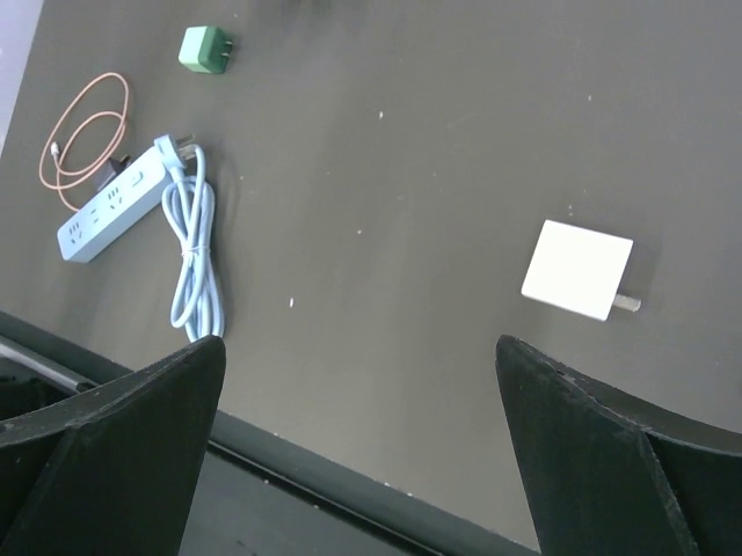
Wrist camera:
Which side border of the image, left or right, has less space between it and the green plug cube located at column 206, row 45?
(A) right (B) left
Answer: B
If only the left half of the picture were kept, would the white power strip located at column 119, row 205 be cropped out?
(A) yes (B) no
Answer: B
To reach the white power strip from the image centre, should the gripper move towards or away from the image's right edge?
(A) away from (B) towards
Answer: A
